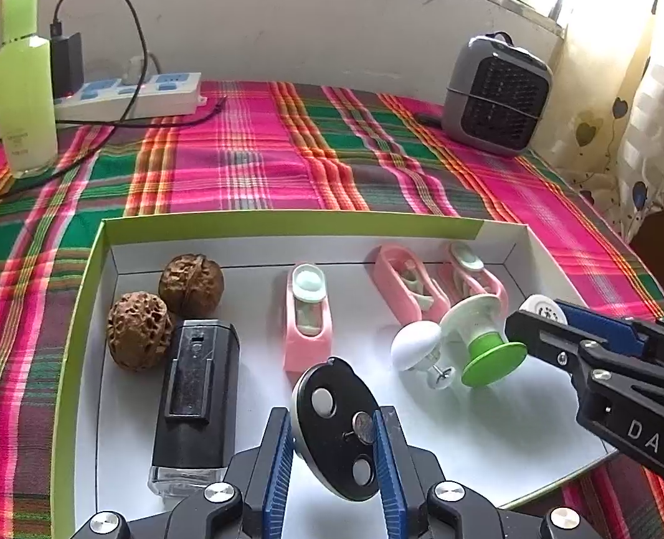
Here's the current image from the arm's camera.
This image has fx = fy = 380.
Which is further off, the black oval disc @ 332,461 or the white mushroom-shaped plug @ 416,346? The white mushroom-shaped plug
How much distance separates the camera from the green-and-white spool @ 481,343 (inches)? About 6.2 inches
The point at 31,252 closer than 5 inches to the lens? No
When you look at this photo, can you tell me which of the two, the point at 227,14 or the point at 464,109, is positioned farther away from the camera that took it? The point at 227,14
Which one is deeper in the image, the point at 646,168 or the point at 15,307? The point at 646,168
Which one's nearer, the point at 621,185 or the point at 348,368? The point at 348,368
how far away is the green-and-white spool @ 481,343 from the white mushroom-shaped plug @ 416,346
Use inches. About 1.3 inches
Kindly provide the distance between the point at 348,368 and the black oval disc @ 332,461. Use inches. About 1.3 inches
